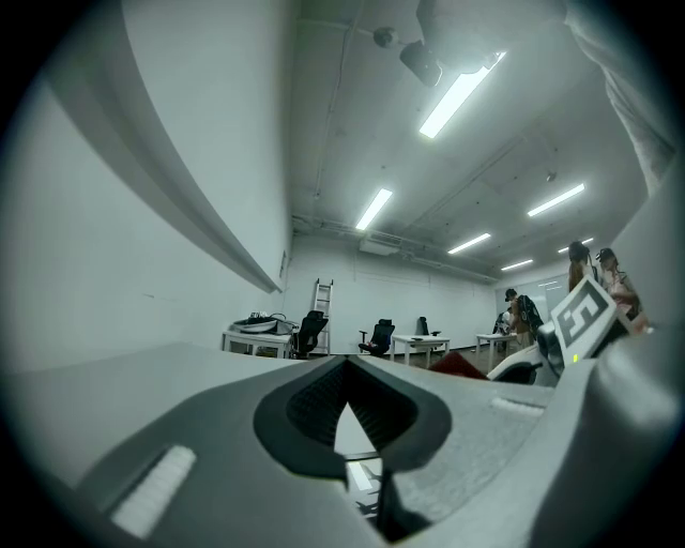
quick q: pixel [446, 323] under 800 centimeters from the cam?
yes
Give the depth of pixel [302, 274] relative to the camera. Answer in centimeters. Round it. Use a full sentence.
The camera is separated from pixel [302, 274] by 368 centimeters.
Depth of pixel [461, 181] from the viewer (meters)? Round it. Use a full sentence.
The camera sees pixel [461, 181] at a depth of 2.19 meters.
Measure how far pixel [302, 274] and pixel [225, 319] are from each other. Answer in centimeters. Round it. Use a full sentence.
The direct distance between pixel [302, 274] and pixel [225, 319] works out to 252 centimeters.
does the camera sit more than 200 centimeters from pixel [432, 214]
yes
